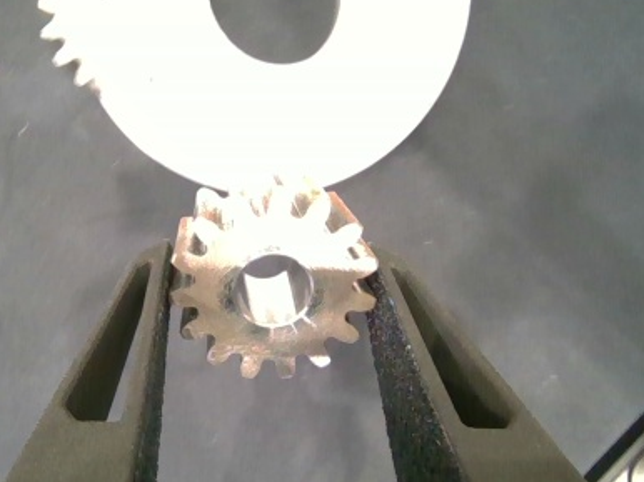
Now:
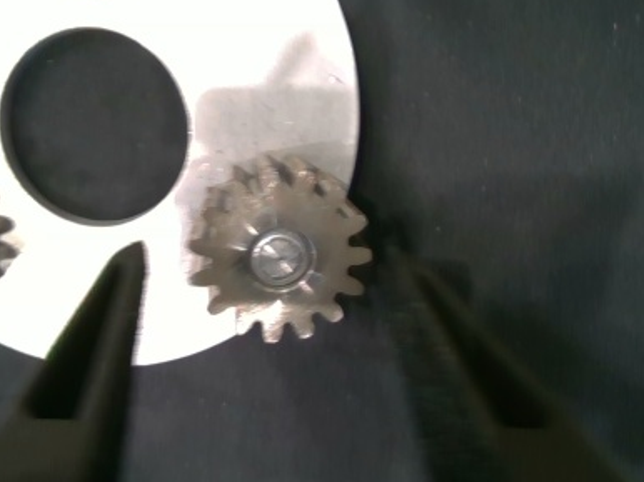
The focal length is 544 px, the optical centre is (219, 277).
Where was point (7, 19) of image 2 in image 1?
out of view
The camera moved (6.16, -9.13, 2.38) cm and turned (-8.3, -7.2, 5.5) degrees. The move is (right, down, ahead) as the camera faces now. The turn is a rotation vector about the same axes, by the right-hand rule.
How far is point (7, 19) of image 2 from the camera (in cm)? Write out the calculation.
Match in image 1: out of view, so can't triangulate
Estimated depth ≈ 13.9 cm
